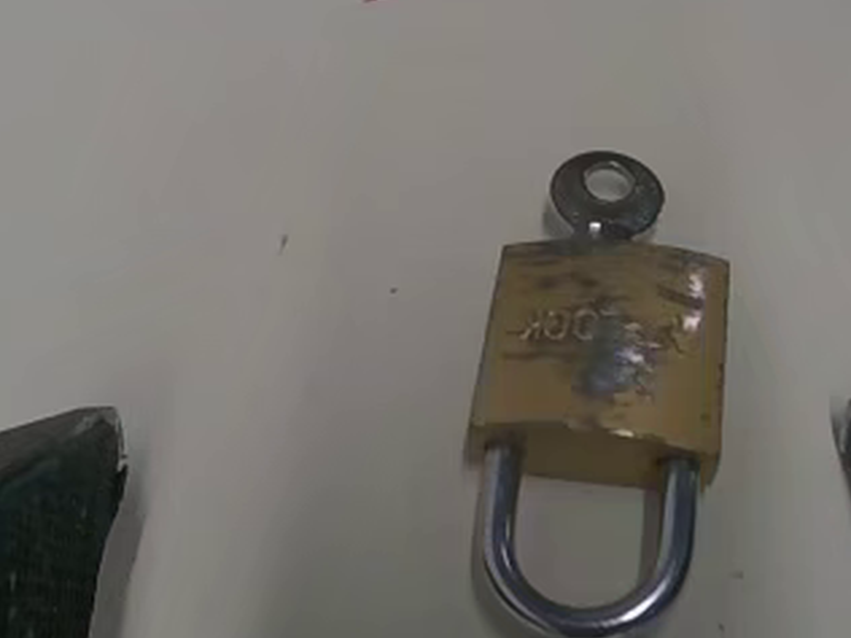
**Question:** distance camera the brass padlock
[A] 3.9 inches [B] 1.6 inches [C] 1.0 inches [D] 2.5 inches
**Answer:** [A]

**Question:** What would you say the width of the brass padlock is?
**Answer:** 0.9 inches.

